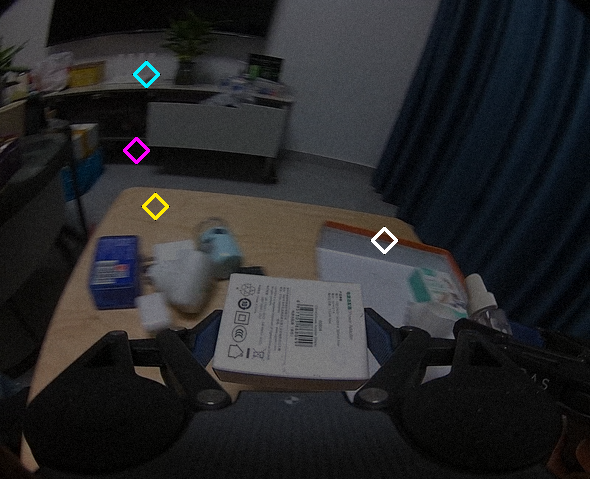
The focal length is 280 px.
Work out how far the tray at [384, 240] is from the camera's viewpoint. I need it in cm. Estimated at 39.5 cm.
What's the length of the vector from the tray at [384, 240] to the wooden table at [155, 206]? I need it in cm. Approximately 35.8 cm.
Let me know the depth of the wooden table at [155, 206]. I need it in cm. Roughly 39.3 cm from the viewpoint.
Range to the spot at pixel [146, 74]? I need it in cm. I'd estimate 109.1 cm.
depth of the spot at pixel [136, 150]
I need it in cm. Roughly 133.2 cm.
